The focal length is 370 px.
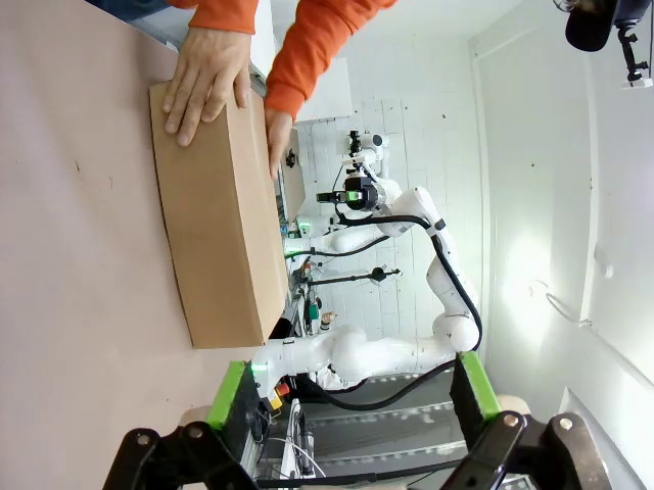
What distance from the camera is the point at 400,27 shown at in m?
2.539

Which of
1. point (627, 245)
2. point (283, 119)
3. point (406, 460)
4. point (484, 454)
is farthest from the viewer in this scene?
point (406, 460)

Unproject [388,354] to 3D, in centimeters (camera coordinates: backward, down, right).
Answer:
(-96.5, 28.1, 16.7)

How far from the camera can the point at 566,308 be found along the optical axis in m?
2.031

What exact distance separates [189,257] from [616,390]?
219.0 centimetres

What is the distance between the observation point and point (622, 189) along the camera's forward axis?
1.394m

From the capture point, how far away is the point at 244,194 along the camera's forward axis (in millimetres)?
445

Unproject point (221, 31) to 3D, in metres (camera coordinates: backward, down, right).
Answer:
(-0.344, -0.240, -0.115)

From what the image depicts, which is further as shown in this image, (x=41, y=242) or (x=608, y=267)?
(x=608, y=267)

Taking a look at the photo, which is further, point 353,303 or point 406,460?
point 353,303

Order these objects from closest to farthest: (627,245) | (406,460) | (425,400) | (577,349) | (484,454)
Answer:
(484,454) < (627,245) < (577,349) < (406,460) < (425,400)

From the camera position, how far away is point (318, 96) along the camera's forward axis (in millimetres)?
2160

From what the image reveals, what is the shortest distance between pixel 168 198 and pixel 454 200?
3160 mm

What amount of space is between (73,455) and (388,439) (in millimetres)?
3448

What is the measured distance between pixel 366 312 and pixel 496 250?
141.9 cm

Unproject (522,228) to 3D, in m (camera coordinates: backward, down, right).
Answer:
(-2.579, -0.174, 1.504)

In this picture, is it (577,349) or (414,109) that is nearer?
(577,349)

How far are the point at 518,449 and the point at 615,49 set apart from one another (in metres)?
1.989

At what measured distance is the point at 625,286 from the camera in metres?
1.449

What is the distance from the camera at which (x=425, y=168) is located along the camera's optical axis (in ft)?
10.486

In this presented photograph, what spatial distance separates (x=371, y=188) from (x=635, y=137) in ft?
4.510

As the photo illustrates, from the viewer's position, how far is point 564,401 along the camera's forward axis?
2.041m

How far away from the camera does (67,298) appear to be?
0.794 feet
